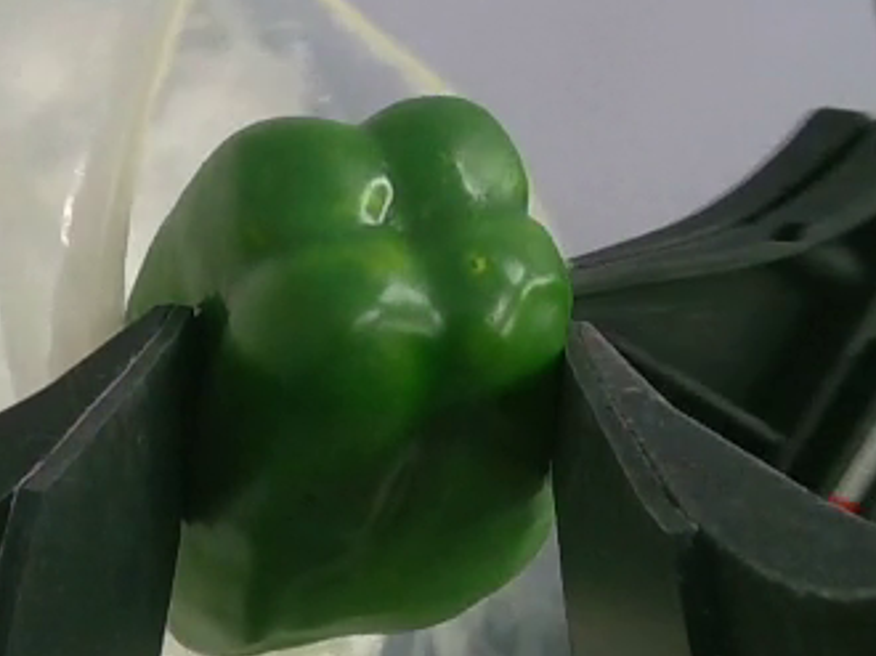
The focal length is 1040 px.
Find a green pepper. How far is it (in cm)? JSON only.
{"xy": [370, 272], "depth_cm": 12.4}
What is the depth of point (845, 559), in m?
0.07
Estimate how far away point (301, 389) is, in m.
0.12
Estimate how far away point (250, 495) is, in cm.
13.2
